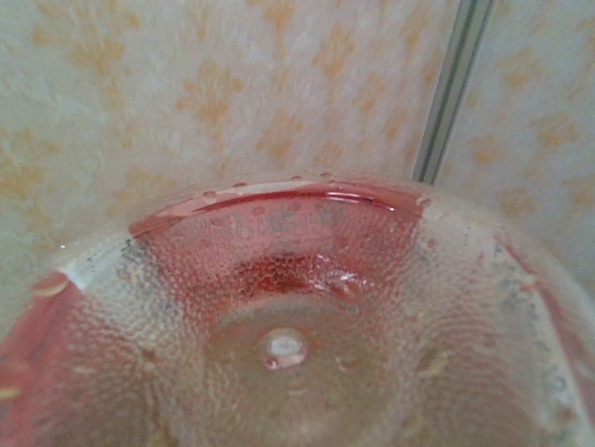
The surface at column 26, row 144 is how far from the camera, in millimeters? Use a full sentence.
The camera is separated from the surface at column 26, row 144 by 200 mm.
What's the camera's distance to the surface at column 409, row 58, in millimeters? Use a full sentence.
The surface at column 409, row 58 sits 447 mm from the camera.
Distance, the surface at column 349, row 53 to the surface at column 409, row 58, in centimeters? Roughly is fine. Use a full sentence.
The distance from the surface at column 349, row 53 to the surface at column 409, row 58 is 13 cm.
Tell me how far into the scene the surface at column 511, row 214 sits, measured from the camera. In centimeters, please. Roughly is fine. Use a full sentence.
From the viewpoint of this photo, the surface at column 511, row 214 is 58 cm away.
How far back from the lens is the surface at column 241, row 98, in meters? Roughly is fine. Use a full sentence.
The camera sees the surface at column 241, row 98 at a depth of 0.30 m.
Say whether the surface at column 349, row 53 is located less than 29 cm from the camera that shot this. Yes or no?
No
